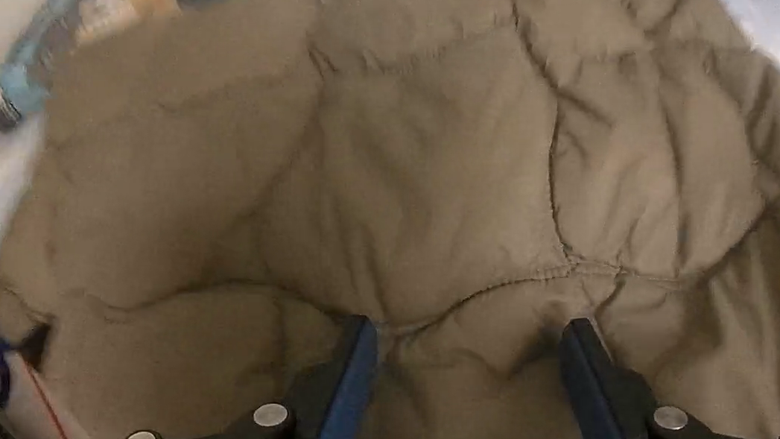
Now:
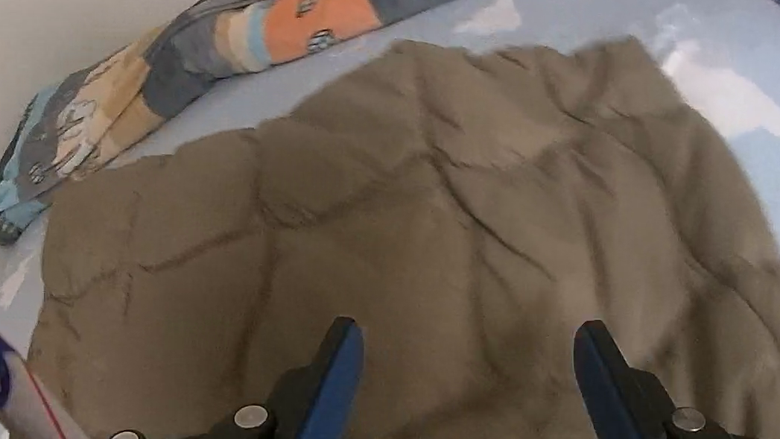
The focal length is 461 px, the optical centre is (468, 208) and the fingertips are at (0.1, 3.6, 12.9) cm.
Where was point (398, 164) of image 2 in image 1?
[480, 25]
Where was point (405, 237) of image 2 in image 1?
[484, 91]
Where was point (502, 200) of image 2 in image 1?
[586, 79]
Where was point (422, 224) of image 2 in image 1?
[502, 82]
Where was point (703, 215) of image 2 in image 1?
[776, 135]
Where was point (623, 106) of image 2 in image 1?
[699, 36]
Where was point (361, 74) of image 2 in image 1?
out of view
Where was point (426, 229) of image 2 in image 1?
[507, 87]
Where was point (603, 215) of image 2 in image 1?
[681, 116]
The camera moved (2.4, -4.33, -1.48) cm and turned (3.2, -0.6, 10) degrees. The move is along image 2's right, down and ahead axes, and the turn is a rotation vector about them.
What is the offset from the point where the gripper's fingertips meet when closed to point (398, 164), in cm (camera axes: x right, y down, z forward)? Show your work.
In image 1: (480, 25)
Lens distortion: too large to triangulate
Estimated depth ~ 18.8 cm
Right of the camera = (x - centre x) * depth / focal length = (398 - 468) * 18.8 / 461 = -2.9 cm
Down from the camera = (y - centre y) * depth / focal length = (164 - 208) * 18.8 / 461 = -1.8 cm
Offset = (right, down, depth) - fingertips = (-2.9, -1.8, 18.8) - (0.1, 3.6, 12.9) = (-3.0, -5.4, 5.9) cm
Between the fingers? no
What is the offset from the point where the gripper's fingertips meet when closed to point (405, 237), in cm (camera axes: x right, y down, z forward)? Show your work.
In image 1: (484, 91)
Lens distortion: small
With the camera's turn undone = (484, 91) rotated by (-3.2, 0.6, -10) degrees = (470, 117)
Shift in y = 117 - 237 = -120 px
Pixels from centre = 117 - 208 = -91 px
Depth = (focal length * move down - pixels from centre * move ahead) / shift = (461 * (-4.33) - (-91) * (-1.48)) / (-120) = (-1996.13 - 134.68) / (-120) = -2130.81 / (-120) = 17.8 cm
Right of the camera = (x - centre x) * depth / focal length = (405 - 468) * 17.8 / 461 = -2.4 cm
Down from the camera = (y - centre y) * depth / focal length = (237 - 208) * 17.8 / 461 = 1.1 cm
Offset = (right, down, depth) - fingertips = (-2.4, 1.1, 17.8) - (0.1, 3.6, 12.9) = (-2.5, -2.5, 4.9) cm
Between the fingers? no
